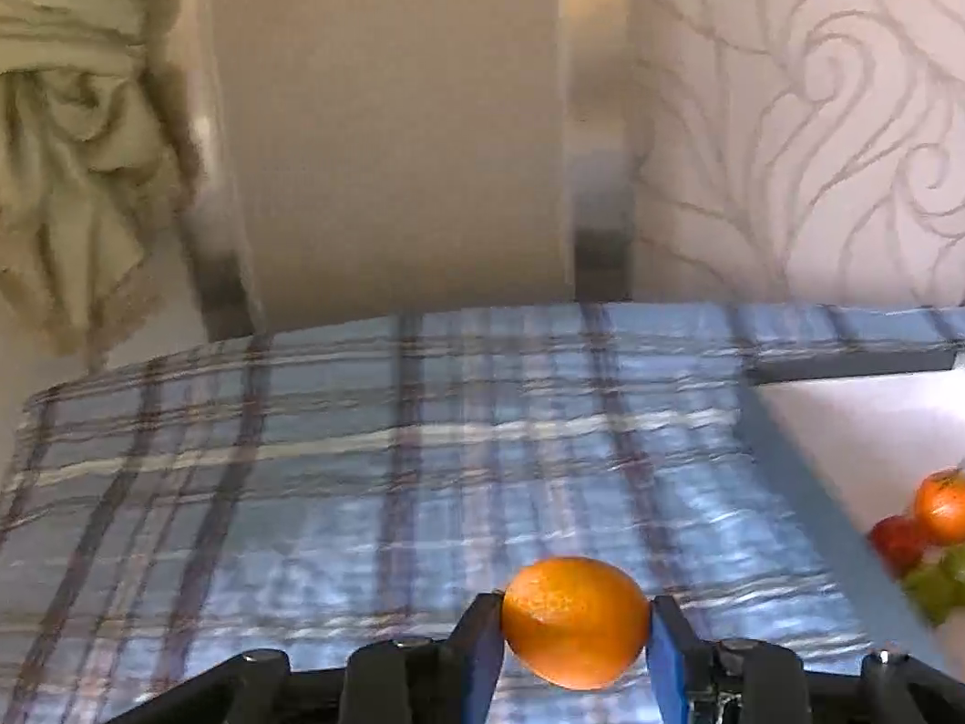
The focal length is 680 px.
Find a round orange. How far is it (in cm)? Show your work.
Pixel: (575, 619)
Edge pixels: (507, 587), (639, 652)
Span in the image = sqrt((639 - 507)^2 + (652 - 587)^2) = 147 px
Physical span: about 3.2 cm
Depth = focal length * physical span / span in the image = 680 * 3.2 / 147 = 14.8 cm
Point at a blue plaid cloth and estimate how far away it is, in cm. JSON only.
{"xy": [322, 491], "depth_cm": 35.6}
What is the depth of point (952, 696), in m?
0.08
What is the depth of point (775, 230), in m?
0.61
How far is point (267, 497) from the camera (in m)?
0.35
